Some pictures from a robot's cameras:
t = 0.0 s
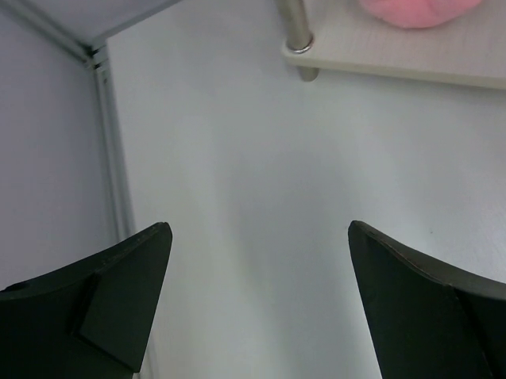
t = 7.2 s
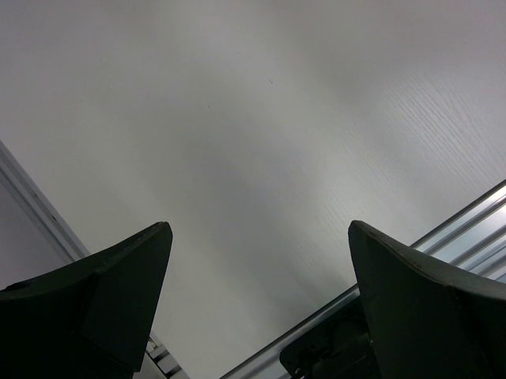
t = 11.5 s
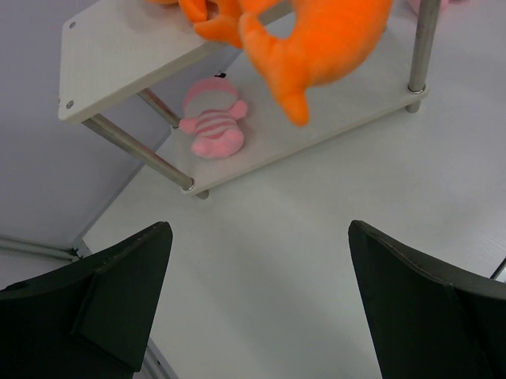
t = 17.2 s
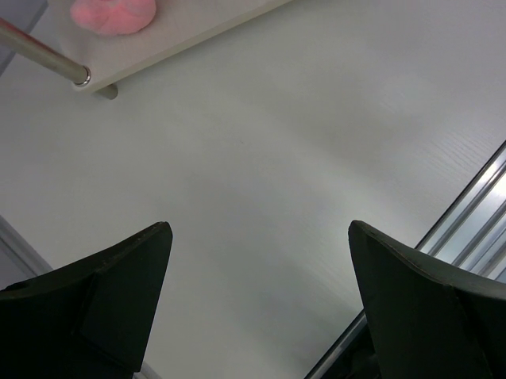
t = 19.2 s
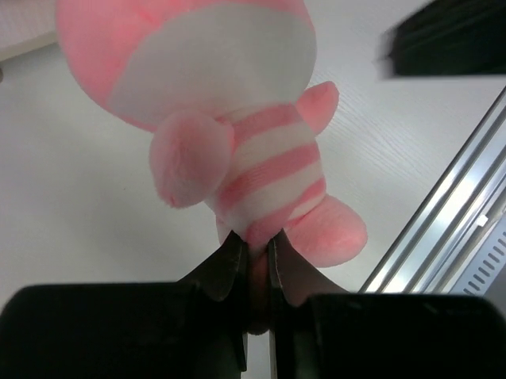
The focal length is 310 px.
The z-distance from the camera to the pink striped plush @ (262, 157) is 121 millimeters.
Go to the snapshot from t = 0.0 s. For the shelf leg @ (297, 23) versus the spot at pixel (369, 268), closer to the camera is the spot at pixel (369, 268).
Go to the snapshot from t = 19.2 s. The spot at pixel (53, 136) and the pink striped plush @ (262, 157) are 338 millimeters apart.
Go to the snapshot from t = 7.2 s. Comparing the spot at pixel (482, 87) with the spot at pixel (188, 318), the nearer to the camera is the spot at pixel (482, 87).
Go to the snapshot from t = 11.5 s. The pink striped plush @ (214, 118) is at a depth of 587 millimeters.
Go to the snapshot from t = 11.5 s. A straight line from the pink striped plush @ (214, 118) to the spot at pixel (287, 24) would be 374 millimeters long.
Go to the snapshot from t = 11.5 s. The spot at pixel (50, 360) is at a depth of 70 millimeters.
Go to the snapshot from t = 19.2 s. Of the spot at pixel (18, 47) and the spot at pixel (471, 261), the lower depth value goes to the spot at pixel (18, 47).
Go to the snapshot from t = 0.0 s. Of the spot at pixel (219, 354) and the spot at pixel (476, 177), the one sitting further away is the spot at pixel (219, 354).
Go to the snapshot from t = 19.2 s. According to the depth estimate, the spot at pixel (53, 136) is 359 millimeters from the camera.
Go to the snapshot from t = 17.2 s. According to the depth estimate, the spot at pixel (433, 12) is 407 millimeters from the camera.
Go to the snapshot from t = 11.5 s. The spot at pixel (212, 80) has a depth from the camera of 620 millimeters.
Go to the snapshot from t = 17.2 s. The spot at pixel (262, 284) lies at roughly 433 millimeters from the camera.
